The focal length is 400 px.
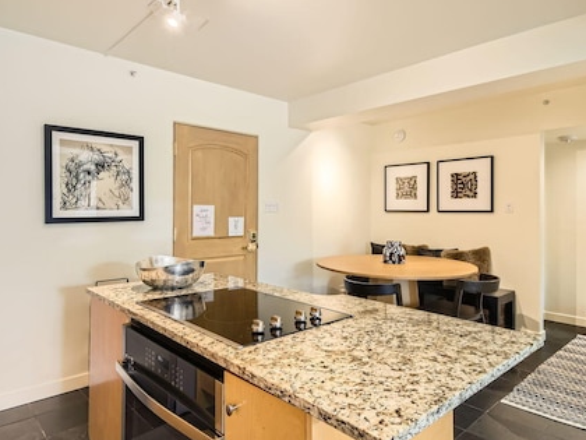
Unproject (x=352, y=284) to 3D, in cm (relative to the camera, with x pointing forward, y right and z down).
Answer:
(304, 44, 48)

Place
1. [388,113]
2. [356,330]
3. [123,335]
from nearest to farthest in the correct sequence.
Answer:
[356,330] < [123,335] < [388,113]

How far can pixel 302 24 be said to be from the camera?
2440 millimetres

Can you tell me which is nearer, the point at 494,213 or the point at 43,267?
the point at 43,267

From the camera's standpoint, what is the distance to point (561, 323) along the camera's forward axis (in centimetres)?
460

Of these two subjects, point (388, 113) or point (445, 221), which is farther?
point (445, 221)

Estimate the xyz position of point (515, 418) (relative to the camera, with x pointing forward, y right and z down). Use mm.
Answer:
(2576, 1384, 1227)

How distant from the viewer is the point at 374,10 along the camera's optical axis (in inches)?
89.1

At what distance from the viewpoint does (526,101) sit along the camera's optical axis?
3991 millimetres

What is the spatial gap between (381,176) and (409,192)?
46 cm

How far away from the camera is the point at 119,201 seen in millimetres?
3016

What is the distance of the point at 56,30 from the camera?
2.50 meters

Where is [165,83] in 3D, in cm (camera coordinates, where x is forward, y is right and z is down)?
(326, -106, -114)

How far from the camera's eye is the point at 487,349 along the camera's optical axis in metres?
1.22

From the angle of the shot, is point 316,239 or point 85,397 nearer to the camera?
point 85,397

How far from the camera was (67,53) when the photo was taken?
274cm

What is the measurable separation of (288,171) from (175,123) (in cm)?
134

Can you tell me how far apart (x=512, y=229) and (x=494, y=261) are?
39cm

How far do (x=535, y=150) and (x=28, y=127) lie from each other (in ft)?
14.3

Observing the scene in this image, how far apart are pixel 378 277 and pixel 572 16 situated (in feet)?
6.72

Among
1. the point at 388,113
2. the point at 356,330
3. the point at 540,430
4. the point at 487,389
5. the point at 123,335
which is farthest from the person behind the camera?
the point at 388,113

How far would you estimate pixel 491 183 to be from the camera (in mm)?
4275

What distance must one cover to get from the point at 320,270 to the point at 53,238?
8.96 ft
